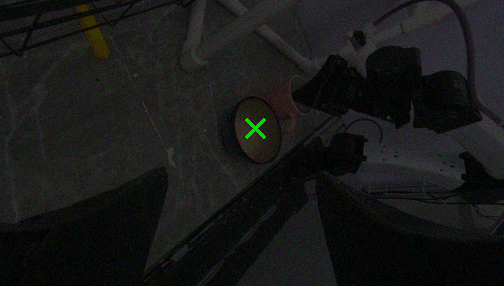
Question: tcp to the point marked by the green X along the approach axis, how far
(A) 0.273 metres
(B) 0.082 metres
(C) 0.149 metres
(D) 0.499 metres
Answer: (A) 0.273 metres

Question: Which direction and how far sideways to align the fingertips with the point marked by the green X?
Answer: 0.011 metres right.

